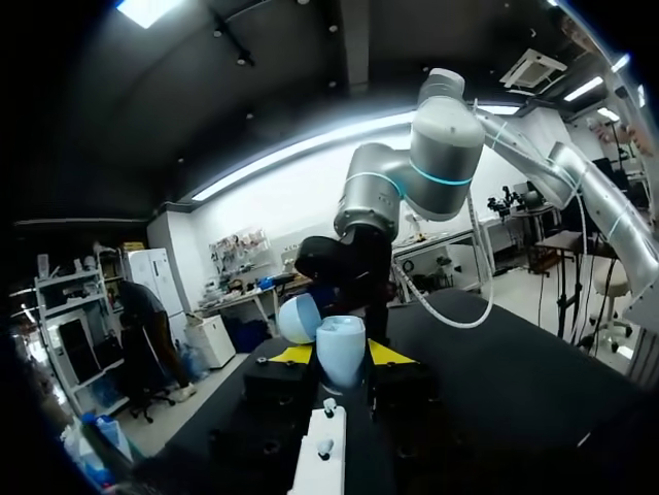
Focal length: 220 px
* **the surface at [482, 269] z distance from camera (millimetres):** 2213
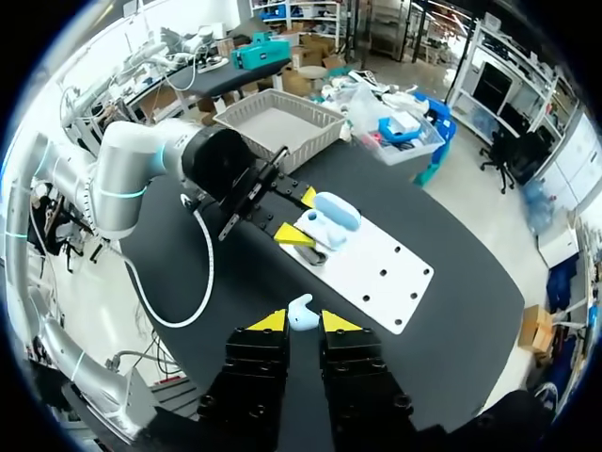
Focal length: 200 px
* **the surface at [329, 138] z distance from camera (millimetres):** 497
